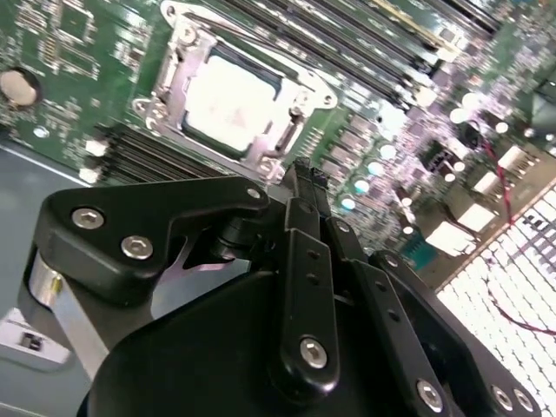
The cpu cover at (x=295, y=112) sits 196 millimetres from the camera.
From the camera's viewpoint, the closer of pixel (x=541, y=124) and pixel (x=283, y=263) is pixel (x=283, y=263).
The distance separating pixel (x=64, y=50) and the cpu cover at (x=295, y=112) is roughly 133 millimetres.
Between pixel (x=117, y=180) and pixel (x=303, y=92), the one lying at greater depth is pixel (x=117, y=180).
In this photo, of pixel (x=268, y=303) and pixel (x=269, y=99), the one closer to the camera is pixel (x=268, y=303).
